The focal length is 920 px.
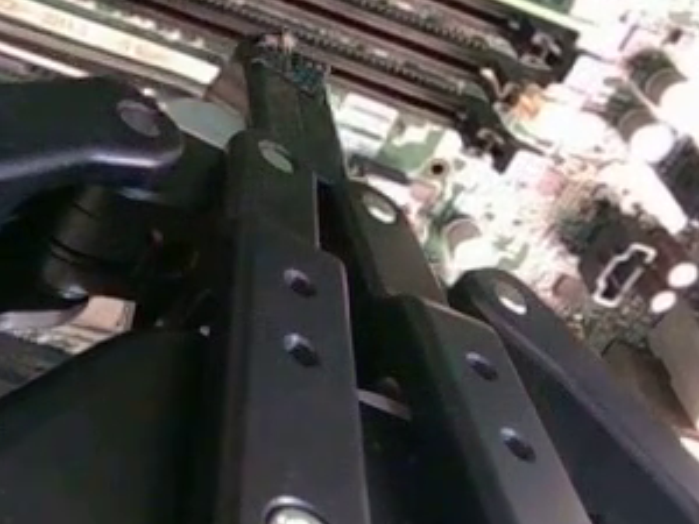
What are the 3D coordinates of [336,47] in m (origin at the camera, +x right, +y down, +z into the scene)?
(-0.002, -0.041, 0.177)

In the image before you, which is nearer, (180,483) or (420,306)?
(180,483)

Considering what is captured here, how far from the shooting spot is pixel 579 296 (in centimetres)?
21.7

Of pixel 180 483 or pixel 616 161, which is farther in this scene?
pixel 616 161

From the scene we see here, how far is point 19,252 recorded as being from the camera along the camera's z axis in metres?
0.105

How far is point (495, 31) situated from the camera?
6.83 inches

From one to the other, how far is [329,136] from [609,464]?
0.059m

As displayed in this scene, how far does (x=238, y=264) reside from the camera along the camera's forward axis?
0.301ft

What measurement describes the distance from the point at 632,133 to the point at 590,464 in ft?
0.315

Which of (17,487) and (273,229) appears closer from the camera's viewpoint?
(17,487)

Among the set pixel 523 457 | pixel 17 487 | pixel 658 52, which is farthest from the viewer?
pixel 658 52

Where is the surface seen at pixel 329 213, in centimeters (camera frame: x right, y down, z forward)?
(-0.3, -0.7, 12.3)

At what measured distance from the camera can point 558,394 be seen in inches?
4.42

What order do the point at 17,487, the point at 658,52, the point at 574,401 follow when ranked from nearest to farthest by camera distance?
the point at 17,487, the point at 574,401, the point at 658,52

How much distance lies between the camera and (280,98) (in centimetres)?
14.0

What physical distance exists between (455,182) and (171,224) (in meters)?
0.098

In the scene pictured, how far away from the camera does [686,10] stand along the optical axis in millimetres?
181

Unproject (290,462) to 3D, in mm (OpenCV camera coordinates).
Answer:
(-5, 15, 72)

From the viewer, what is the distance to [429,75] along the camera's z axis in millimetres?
182

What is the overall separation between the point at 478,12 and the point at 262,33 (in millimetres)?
40

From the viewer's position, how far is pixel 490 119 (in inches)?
7.04

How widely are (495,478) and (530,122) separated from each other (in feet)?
0.333
